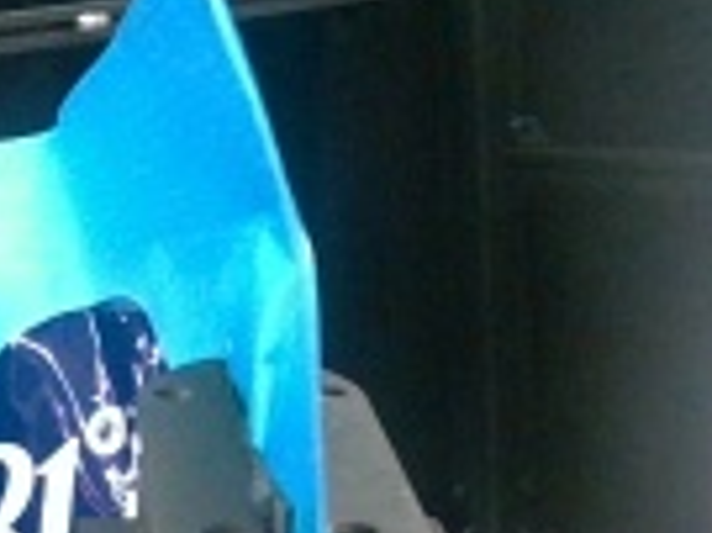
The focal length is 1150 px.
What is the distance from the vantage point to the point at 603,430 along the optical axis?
1499mm

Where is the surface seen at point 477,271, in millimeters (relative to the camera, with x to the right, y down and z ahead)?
(145, 10, 1500)

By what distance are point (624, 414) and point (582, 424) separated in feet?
0.205

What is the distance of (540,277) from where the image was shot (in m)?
1.517

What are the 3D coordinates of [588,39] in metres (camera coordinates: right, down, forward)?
(0.256, -0.256, 1.422)

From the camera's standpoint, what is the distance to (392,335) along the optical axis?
5.079 feet

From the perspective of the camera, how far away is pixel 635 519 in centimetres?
149.5

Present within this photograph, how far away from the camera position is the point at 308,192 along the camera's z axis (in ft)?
4.711

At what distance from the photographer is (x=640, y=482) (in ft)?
4.856

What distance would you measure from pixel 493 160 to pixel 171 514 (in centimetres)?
142.1

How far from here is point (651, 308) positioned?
4.647 ft

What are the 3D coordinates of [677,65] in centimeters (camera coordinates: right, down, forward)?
(33.6, -21.1, 134.8)

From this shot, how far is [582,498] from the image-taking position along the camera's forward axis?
1.544 m

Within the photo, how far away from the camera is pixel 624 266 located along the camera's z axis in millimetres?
1431
